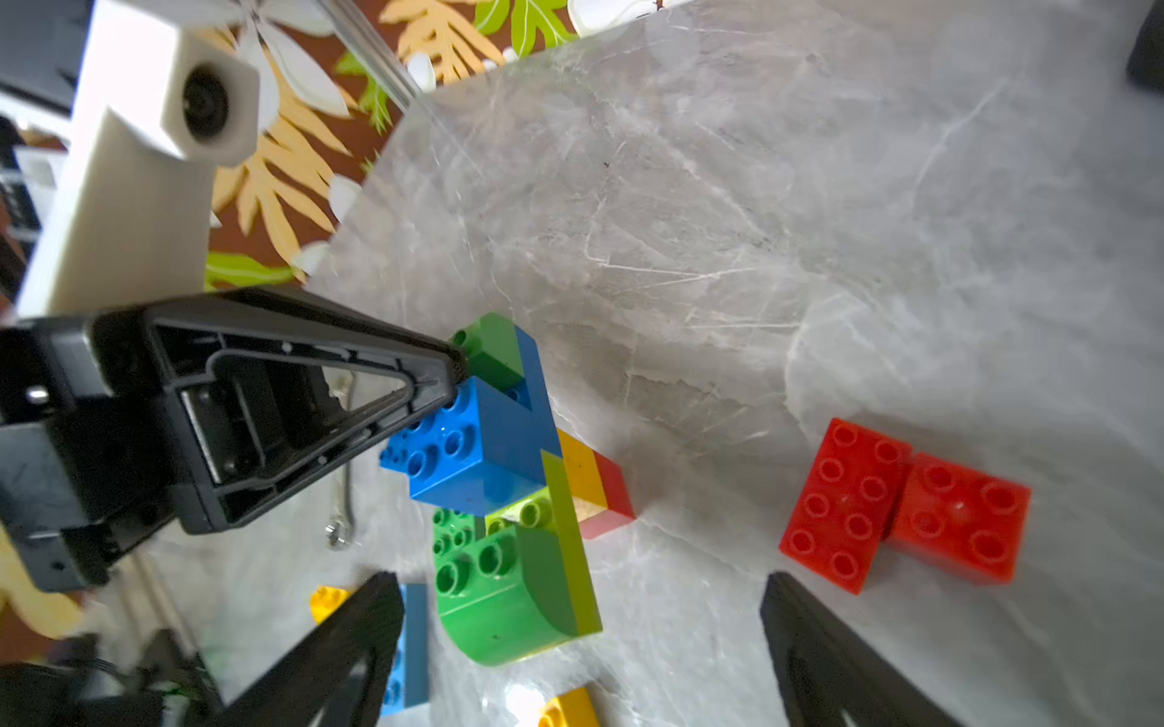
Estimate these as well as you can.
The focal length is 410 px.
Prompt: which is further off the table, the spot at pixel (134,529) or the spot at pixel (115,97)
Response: The spot at pixel (115,97).

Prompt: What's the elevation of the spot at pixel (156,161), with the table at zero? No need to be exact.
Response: 0.22 m.

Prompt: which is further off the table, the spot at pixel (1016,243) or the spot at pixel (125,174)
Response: The spot at pixel (125,174).

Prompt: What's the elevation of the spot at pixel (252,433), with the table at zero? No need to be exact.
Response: 0.17 m.

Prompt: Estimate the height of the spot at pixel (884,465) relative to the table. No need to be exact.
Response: 0.02 m.

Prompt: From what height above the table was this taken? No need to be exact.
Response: 0.23 m.

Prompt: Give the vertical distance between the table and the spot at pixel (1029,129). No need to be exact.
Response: 0.00 m.

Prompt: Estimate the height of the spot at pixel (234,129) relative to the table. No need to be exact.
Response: 0.21 m.

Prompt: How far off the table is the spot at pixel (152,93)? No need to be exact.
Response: 0.23 m.

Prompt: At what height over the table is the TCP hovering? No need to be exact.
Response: 0.14 m.

